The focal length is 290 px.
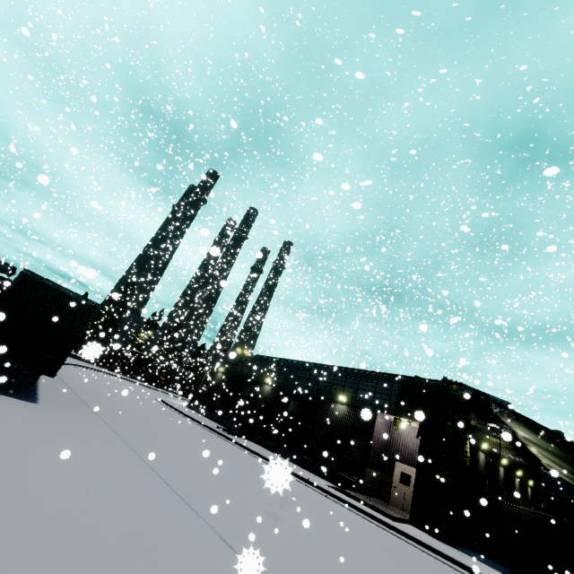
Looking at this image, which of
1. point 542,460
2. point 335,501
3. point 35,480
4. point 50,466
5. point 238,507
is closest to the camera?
point 35,480

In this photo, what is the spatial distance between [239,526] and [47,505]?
452 centimetres

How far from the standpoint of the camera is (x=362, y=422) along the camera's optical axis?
2005 cm

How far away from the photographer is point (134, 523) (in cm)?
467

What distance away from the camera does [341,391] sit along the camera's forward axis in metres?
22.7

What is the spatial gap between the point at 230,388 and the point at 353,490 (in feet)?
58.0

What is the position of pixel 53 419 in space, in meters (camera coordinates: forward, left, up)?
(8.61, 7.01, -3.97)

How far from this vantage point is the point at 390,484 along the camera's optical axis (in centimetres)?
1869

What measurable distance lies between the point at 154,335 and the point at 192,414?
50.1 metres

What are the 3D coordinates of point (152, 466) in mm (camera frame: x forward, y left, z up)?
(7762, 3626, -4863)

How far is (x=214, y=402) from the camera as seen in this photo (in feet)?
109

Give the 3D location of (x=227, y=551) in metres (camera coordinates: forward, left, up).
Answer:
(4.96, 1.03, -4.57)

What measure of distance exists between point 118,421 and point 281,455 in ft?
46.6

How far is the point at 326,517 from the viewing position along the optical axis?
11.2m

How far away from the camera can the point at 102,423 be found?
10492 millimetres

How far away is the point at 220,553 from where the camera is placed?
4777mm

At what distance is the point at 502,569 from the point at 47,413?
19916mm

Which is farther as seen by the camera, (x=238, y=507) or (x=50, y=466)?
(x=238, y=507)

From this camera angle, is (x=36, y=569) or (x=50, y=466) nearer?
(x=36, y=569)

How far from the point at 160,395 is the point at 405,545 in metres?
42.2

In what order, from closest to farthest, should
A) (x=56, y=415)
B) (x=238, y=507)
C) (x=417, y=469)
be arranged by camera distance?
(x=238, y=507)
(x=56, y=415)
(x=417, y=469)

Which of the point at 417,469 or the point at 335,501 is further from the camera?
the point at 417,469

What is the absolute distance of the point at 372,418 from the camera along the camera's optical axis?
19.8 m
